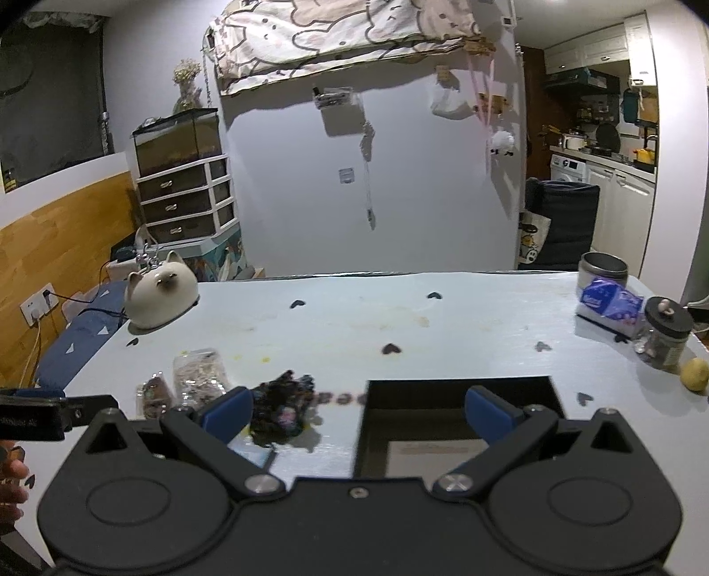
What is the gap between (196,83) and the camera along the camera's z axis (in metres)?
0.963

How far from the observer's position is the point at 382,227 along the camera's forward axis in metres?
1.257

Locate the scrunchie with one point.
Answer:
(282,412)

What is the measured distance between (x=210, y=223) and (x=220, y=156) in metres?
0.271

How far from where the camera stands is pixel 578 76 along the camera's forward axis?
180.0 cm

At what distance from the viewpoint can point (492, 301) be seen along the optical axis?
57.3cm

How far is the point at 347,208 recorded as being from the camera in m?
1.238

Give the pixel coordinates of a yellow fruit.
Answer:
(694, 374)

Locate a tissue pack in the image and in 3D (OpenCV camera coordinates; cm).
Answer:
(608, 303), at (41.6, -0.7, 44.2)

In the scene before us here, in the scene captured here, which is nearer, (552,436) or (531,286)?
(552,436)

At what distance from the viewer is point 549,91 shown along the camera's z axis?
93.86 inches

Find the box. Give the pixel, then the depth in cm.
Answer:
(455, 426), 34.5 cm

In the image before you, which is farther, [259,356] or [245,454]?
[259,356]

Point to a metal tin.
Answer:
[602, 267]

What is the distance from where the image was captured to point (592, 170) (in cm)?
194.3

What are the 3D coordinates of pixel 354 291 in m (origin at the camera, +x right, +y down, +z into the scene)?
(-0.014, -0.031, 0.647)

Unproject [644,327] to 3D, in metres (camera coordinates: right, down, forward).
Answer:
(0.442, 0.030, 0.372)

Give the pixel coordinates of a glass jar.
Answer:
[664,332]

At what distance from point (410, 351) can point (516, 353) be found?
0.159 metres

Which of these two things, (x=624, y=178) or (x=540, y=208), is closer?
(x=540, y=208)

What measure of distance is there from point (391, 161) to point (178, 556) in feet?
4.071

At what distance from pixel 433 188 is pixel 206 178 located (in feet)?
2.713

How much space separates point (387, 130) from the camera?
1.065m
